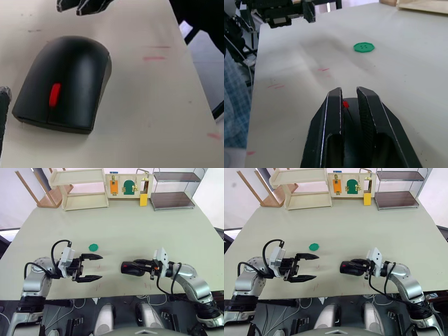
Operator: At what distance from the camera does pixel (59,95) appear in mm?
Robot: 219 millimetres.
Operator: Give me the range from the camera to the mouse cover at (72,64). [mm]
Robot: 238 millimetres.
Operator: From this vantage point, how far off is the red wheel at (54,93) in mm?
Robot: 220 millimetres.
Operator: Is the camera closer to pixel (165,115) than to pixel (21,116)?
Robot: No.
Operator: How much distance separates the camera from pixel (211,131) in mm?
Robot: 238 millimetres.
Operator: I need to know: is pixel (14,111) over 500 millimetres from the camera?
Robot: No.
Operator: Tell me how far into the scene pixel (168,137) sits, measured from the camera. [mm]
Robot: 233 millimetres.
